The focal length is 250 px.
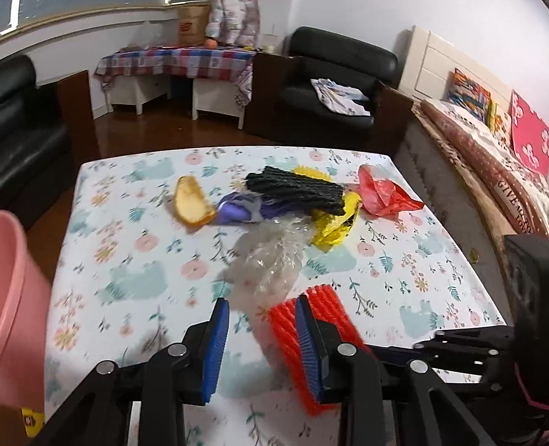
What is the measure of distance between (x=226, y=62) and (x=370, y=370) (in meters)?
1.557

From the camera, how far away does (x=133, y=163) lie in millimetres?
282

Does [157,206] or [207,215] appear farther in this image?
[157,206]

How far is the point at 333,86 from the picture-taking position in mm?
1293

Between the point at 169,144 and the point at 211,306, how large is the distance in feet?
4.451

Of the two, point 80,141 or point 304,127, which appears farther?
point 304,127

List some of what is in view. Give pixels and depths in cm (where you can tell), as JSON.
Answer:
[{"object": "crumpled clear plastic bag", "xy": [273, 257]}, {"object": "red plastic bag", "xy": [381, 195], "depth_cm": 32.0}, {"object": "bed", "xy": [500, 165]}, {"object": "purple wrapper", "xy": [245, 211], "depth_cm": 24.2}, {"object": "yellow wrapper", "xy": [337, 225], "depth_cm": 25.1}, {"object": "small checked-cloth table", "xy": [177, 63], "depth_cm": 125.3}]

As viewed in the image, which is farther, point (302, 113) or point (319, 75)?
point (319, 75)

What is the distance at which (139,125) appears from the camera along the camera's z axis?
4.755 feet

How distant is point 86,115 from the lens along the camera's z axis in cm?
79.6

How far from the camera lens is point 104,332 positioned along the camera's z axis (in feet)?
0.467

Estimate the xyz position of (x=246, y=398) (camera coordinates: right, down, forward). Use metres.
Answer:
(-0.018, 0.119, 0.136)

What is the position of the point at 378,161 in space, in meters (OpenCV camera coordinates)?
(0.191, -0.115, 0.415)

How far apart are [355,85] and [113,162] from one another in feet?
5.341

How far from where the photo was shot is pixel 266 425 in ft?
0.404

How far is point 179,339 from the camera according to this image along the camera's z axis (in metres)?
0.158

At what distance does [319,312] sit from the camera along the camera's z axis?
172 millimetres

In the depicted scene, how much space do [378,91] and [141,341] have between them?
1.537 metres
